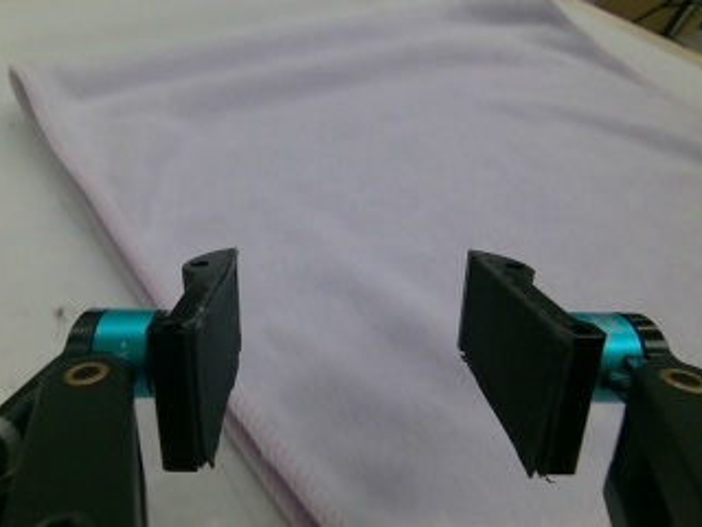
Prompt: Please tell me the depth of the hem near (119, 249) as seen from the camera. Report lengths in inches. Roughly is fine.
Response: 7

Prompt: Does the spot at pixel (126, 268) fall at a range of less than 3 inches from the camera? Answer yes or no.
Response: No.

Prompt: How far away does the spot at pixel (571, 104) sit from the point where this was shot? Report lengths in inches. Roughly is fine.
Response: 13

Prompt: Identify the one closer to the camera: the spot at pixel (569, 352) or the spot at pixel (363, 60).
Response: spot at pixel (569, 352)

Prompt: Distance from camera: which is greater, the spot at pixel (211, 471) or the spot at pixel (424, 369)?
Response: spot at pixel (424, 369)

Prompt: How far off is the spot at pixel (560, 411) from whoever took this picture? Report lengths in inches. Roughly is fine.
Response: 3

